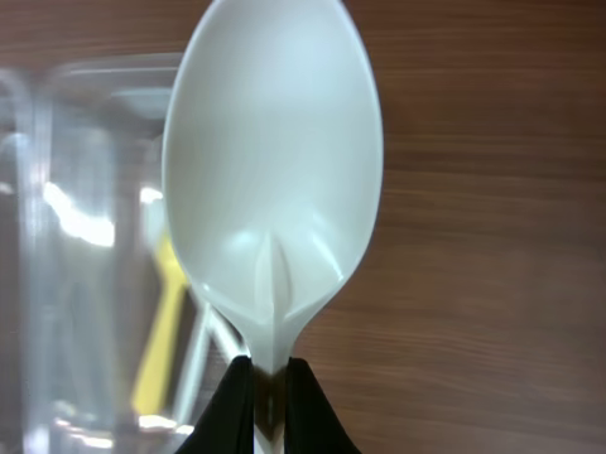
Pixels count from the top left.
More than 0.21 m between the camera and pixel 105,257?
Yep
